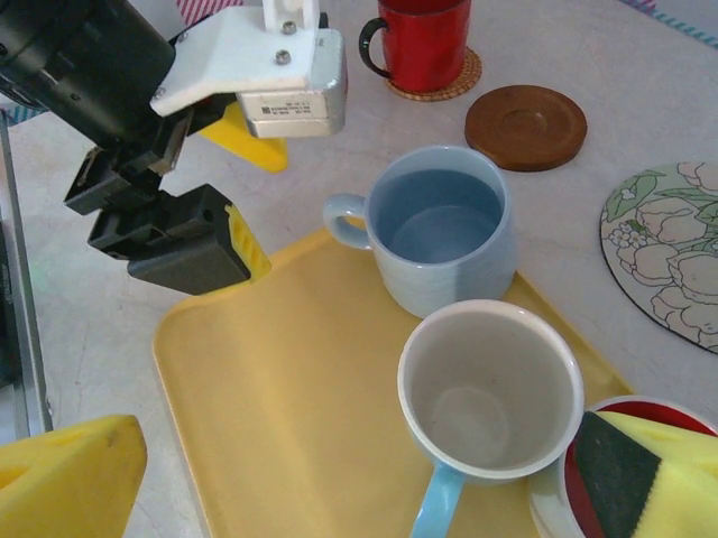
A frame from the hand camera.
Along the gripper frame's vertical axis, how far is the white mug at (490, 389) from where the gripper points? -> down by 12.4 centimetres
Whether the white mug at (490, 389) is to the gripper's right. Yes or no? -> yes
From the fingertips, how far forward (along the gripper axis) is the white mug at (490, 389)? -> 15.6 centimetres
